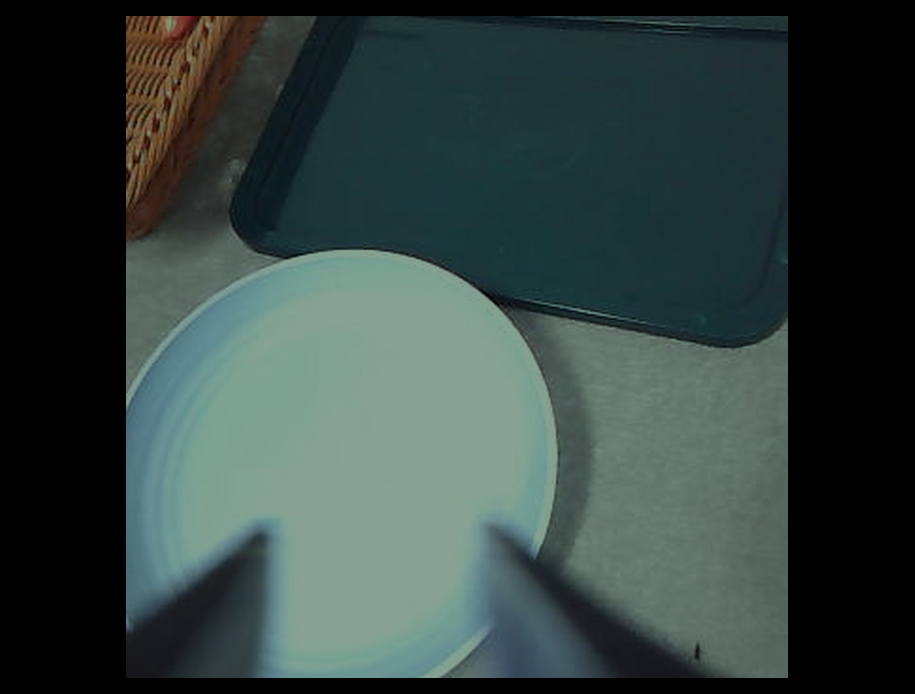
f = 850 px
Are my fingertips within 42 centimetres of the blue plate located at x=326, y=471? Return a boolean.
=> True
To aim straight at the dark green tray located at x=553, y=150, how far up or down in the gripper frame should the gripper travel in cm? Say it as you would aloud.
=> Three centimetres up
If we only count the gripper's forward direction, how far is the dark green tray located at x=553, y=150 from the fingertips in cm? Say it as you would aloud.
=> Twenty-nine centimetres
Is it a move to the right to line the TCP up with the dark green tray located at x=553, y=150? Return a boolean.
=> True
